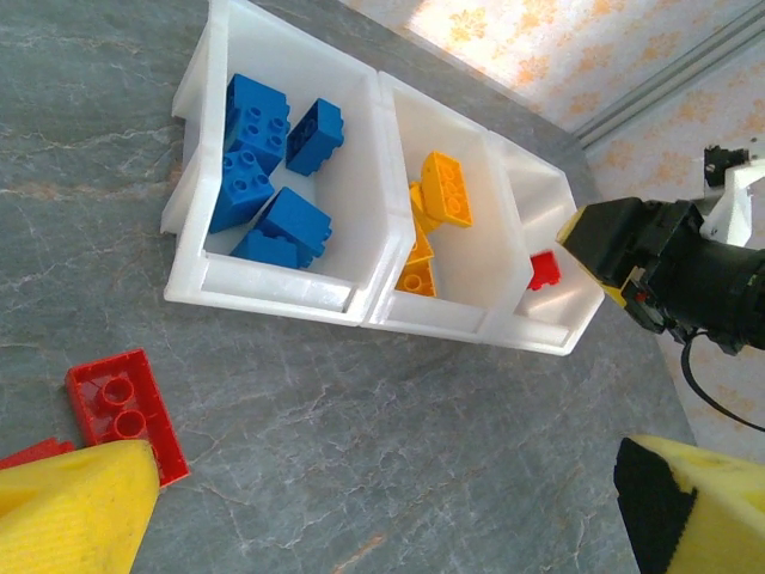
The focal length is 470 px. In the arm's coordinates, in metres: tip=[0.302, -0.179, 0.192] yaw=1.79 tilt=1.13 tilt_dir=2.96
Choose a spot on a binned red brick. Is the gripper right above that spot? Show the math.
Binned red brick: at (543, 268)
Spot straight below the gripper: (142, 518)
Gap right in the image ≈ 0.284 m
Gap up in the image ≈ 0.216 m
Image right, in the arm's axes = (cos(yaw), sin(yaw)) = (cos(1.79), sin(1.79)) = (-0.217, 0.976)
Image up, in the arm's axes = (-sin(yaw), cos(yaw)) = (-0.976, -0.217)
Move = gap right · image right + gap up · image up = 0.284 · (-0.217, 0.976) + 0.216 · (-0.976, -0.217) = (-0.272, 0.230) m
New position = tip + move = (0.302, -0.179) + (-0.272, 0.230) = (0.030, 0.051) m
Distance to move = √((-0.272)² + 0.230²) = 0.356 m
Lined up (within 0.02 m)? 0.356 ≥ 0.02, so no
